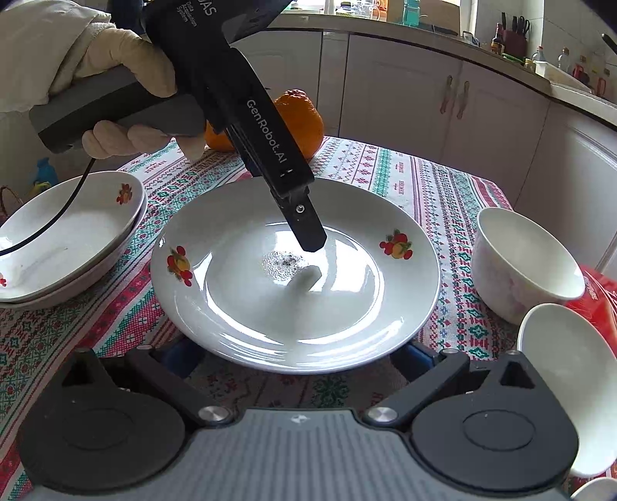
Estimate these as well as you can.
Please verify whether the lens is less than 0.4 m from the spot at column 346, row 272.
Yes
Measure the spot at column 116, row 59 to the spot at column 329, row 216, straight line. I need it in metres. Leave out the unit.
0.184
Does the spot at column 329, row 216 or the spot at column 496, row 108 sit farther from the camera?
spot at column 496, row 108
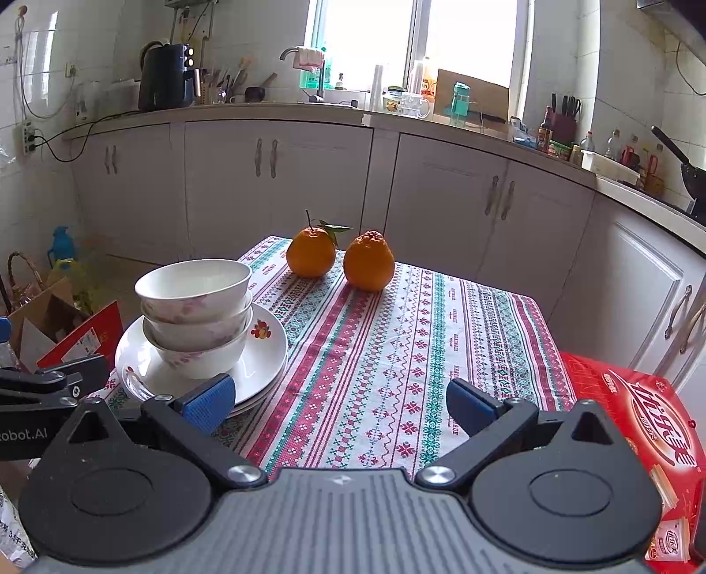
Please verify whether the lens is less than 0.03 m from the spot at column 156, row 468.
No
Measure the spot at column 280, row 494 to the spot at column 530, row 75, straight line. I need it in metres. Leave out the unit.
1.782
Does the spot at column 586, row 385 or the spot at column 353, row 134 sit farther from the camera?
spot at column 353, row 134
